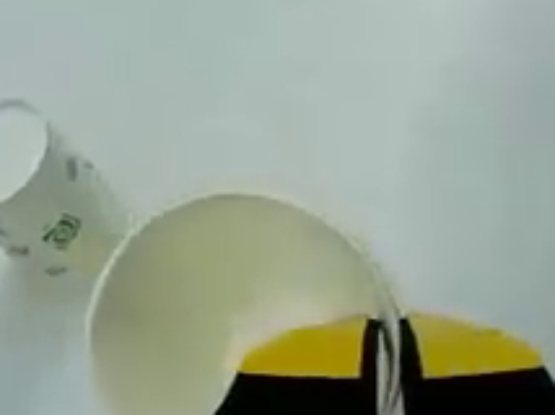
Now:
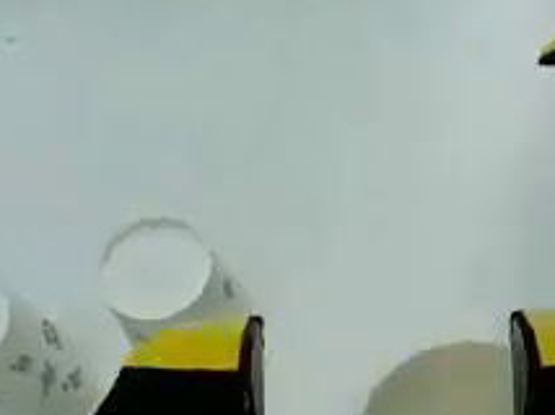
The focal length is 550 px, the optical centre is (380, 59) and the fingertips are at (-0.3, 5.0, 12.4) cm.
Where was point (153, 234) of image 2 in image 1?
out of view
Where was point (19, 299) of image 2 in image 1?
out of view
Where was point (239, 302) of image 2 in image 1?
[92, 188]
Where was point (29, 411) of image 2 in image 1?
out of view
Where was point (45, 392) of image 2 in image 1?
out of view
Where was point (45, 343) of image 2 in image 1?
out of view
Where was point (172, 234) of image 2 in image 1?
[13, 114]
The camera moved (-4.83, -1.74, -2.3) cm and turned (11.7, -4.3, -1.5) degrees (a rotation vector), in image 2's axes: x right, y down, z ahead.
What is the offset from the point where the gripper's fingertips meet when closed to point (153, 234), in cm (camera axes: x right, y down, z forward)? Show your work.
Match in image 1: out of view, so can't triangulate
Depth: about 22.2 cm
Right of the camera: about -10.2 cm
Down from the camera: about 7.8 cm
From the fingertips = (right, down, depth) - fingertips = (-10.2, 7.8, 22.2) - (-0.3, 5.0, 12.4) = (-9.9, 2.8, 9.8) cm
Between the fingers? no
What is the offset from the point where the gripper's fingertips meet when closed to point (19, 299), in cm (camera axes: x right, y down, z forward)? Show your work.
Match in image 1: out of view, so can't triangulate
Depth: about 19.7 cm
Right of the camera: about -16.8 cm
Down from the camera: about 11.2 cm
From the fingertips = (right, down, depth) - fingertips = (-16.8, 11.2, 19.7) - (-0.3, 5.0, 12.4) = (-16.5, 6.2, 7.3) cm
Between the fingers? no
